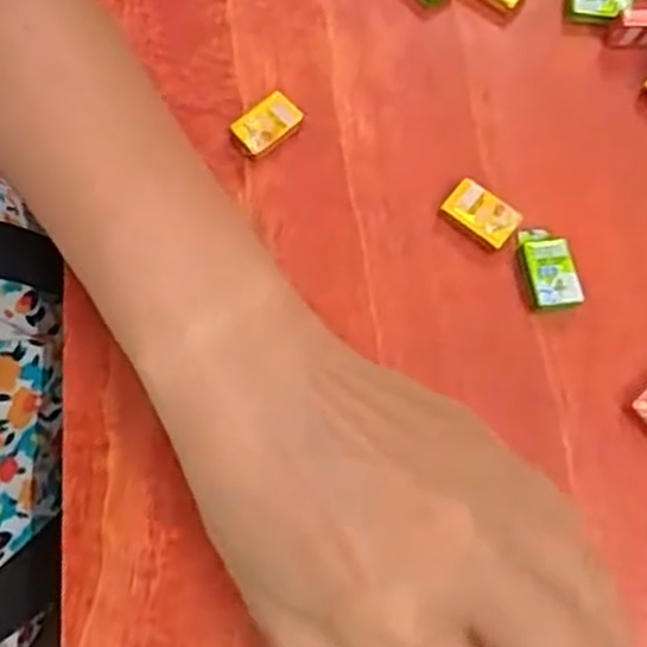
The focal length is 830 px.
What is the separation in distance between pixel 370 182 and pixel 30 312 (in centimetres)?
15.2

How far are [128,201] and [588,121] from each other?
0.637ft

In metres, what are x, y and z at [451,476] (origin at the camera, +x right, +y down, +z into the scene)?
(0.031, 0.036, 0.219)

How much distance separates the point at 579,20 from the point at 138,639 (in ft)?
0.938

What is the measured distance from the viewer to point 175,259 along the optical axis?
9.04 inches

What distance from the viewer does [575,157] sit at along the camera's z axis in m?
0.328

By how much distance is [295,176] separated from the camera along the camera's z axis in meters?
0.318

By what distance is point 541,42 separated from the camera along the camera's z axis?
0.338 meters

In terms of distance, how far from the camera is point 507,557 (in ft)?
0.703

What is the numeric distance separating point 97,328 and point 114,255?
6.6 cm

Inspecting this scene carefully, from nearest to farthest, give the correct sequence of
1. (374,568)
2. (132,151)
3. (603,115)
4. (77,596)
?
(374,568) → (132,151) → (77,596) → (603,115)

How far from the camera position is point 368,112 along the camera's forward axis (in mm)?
321

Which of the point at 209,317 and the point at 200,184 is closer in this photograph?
the point at 209,317

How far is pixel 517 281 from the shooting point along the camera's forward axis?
12.34 inches

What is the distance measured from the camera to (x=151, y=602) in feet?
0.916

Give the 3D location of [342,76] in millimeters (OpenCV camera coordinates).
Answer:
(7, -101, 328)

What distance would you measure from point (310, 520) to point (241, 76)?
0.630 ft

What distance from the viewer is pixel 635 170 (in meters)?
0.328

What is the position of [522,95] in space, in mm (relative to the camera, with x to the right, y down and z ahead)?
(79, -92, 330)

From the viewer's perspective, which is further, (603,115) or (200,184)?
(603,115)

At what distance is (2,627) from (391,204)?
21.9 cm

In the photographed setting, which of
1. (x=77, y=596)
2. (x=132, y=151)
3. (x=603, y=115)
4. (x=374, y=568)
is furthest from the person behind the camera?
(x=603, y=115)
